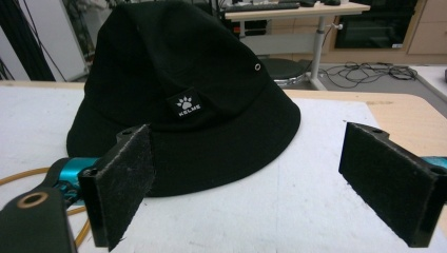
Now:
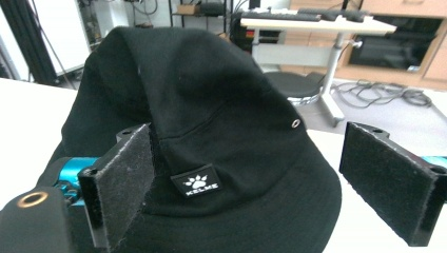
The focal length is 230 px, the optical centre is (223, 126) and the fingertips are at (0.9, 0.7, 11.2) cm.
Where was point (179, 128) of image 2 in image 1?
[169, 68]
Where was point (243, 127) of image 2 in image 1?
[217, 70]
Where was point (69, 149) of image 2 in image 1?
[91, 99]
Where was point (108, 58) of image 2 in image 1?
[114, 27]
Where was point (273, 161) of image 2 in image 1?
[243, 94]
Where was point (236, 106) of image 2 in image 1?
[210, 56]
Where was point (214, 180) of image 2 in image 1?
[197, 102]
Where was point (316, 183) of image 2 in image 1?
[278, 110]
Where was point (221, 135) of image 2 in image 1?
[202, 76]
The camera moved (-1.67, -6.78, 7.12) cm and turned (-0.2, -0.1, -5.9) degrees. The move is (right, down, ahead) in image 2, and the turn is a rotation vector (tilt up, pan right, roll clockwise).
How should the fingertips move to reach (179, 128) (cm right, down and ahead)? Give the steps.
Match in image 1: (169, 68)
Lens distortion: small
Without the rotation = (169, 68) rotated by (0.2, 0.1, 5.9) degrees = (176, 62)
Disparity in y = 62 − 128 = -66 px
Pixels from centre = 62 − 126 = -64 px
Depth = (focal length × move down − pixels from centre × move ahead) / disparity = (230 × (-6.78) − (-64) × 7.12) / (-66) = (-1559.4 − (-455.68)) / (-66) = -1103.72 / (-66) = 16.7 cm
Right of the camera = (x − centre x) × depth / focal length = (179 − 223) × 16.7 / 230 = -3.2 cm
Down from the camera = (y − centre y) × depth / focal length = (128 − 126) × 16.7 / 230 = 0.1 cm
From the fingertips = (right, down, depth) − fingertips = (-3.2, 0.1, 16.7) − (0.9, 0.7, 11.2) = (-4.1, -0.6, 5.5) cm
Between the fingers? no
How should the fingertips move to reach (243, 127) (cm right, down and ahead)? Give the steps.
Match in image 1: (217, 70)
Lens distortion: small
Without the rotation = (217, 70) rotated by (0.2, 0.1, 5.9) degrees = (223, 69)
Disparity in y = 69 − 127 = -58 px
Pixels from centre = 69 − 126 = -57 px
Depth = (focal length × move down − pixels from centre × move ahead) / disparity = (230 × (-6.78) − (-57) × 7.12) / (-58) = (-1559.4 − (-405.84)) / (-58) = -1153.56 / (-58) = 19.9 cm
Right of the camera = (x − centre x) × depth / focal length = (243 − 223) × 19.9 / 230 = 1.7 cm
Down from the camera = (y − centre y) × depth / focal length = (127 − 126) × 19.9 / 230 = 0.1 cm
From the fingertips = (right, down, depth) − fingertips = (1.7, 0.1, 19.9) − (0.9, 0.7, 11.2) = (0.8, -0.6, 8.7) cm
Between the fingers? no
